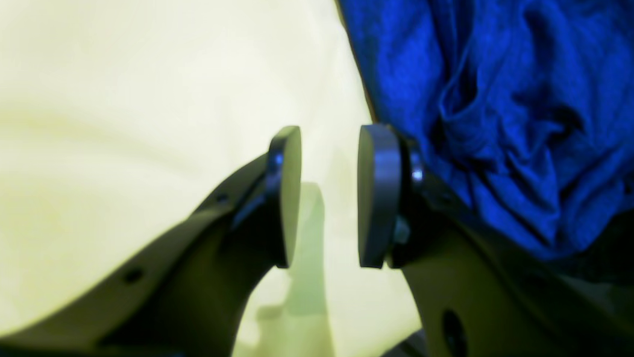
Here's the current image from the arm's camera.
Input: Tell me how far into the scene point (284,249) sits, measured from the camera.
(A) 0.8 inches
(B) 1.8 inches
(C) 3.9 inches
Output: C
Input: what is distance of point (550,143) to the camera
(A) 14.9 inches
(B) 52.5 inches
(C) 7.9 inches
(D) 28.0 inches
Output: C
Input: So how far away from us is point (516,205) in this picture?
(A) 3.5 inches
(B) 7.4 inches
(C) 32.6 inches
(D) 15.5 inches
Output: B
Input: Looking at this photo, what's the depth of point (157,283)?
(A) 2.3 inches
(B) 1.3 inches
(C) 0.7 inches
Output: A
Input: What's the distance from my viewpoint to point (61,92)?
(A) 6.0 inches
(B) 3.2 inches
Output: A
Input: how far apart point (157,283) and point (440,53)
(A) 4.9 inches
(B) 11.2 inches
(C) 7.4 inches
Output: C
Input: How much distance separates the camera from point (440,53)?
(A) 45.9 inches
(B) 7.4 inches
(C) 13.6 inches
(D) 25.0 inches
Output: B
